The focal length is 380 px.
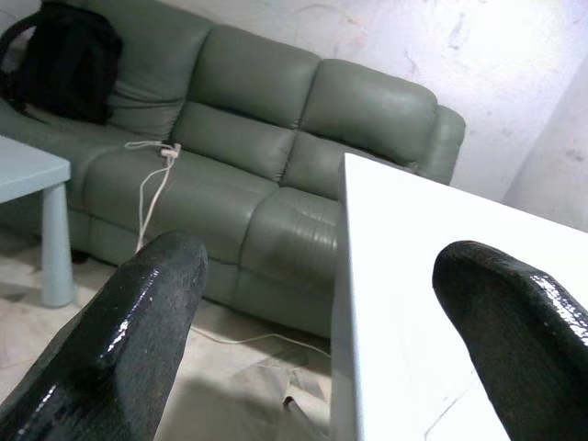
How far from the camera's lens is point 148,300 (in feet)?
0.214

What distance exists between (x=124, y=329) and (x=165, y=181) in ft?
3.498

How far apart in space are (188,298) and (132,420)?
0.029 metres

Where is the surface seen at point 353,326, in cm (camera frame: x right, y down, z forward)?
(3.4, 6.6, 23.4)

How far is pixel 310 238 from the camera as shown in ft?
3.489

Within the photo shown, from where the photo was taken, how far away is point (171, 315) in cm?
7.5

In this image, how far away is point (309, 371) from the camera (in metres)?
1.132

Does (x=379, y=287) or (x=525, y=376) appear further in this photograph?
(x=379, y=287)

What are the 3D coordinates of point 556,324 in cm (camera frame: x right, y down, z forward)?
(4.3, 1.7, 6.3)

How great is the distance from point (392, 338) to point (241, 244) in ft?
2.785

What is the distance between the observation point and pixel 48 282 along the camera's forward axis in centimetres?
101.4

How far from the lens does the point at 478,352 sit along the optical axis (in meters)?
0.083

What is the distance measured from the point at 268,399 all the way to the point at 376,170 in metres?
0.676

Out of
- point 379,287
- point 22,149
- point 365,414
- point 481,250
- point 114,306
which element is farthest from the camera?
point 22,149

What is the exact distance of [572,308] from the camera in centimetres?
6.6

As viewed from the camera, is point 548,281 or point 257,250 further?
point 257,250

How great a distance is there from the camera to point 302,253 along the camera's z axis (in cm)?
105.5

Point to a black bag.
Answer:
[64, 59]
